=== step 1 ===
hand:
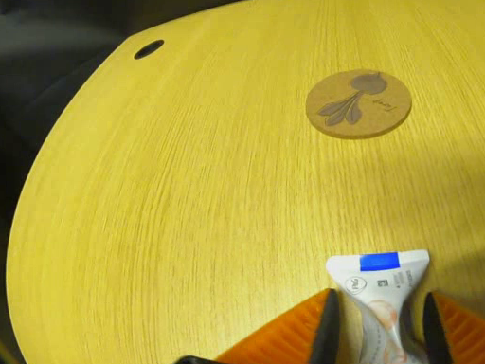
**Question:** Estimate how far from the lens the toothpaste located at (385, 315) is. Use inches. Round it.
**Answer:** 5 inches

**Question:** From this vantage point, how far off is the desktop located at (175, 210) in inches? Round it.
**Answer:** 9 inches

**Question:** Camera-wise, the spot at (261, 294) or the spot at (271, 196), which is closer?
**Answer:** The spot at (261, 294)

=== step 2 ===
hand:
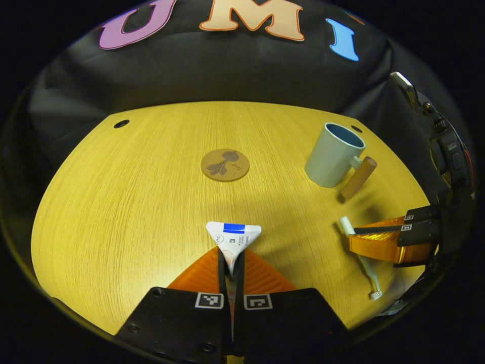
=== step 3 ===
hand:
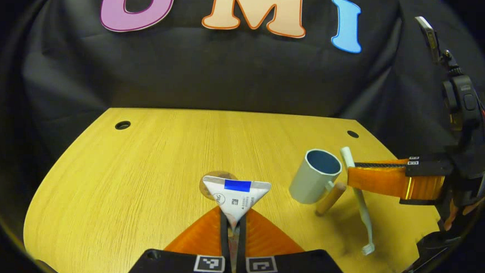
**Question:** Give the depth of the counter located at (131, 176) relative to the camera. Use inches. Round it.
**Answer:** 12 inches

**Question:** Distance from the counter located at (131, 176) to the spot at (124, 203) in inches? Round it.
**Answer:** 3 inches

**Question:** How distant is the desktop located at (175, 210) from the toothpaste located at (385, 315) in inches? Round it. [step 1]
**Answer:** 7 inches

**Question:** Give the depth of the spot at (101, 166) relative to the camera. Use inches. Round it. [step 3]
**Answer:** 13 inches

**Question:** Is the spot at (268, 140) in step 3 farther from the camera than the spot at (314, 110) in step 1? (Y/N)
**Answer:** Y

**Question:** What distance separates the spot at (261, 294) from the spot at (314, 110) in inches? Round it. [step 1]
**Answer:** 6 inches

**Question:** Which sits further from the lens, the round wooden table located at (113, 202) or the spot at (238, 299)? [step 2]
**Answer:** The round wooden table located at (113, 202)

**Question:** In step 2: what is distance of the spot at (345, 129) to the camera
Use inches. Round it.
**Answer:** 9 inches

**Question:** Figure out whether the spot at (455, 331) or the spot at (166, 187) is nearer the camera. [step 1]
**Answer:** The spot at (455, 331)

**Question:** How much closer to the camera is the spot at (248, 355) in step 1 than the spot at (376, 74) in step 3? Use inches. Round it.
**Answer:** 21 inches

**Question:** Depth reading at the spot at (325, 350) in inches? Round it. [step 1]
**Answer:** 4 inches

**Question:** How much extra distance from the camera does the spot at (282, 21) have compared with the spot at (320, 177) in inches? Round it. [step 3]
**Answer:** 8 inches

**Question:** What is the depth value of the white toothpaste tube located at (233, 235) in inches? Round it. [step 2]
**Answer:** 5 inches

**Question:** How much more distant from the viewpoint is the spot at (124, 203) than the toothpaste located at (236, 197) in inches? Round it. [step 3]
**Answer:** 5 inches

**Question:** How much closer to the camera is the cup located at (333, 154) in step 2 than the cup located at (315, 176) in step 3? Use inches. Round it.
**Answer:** 3 inches

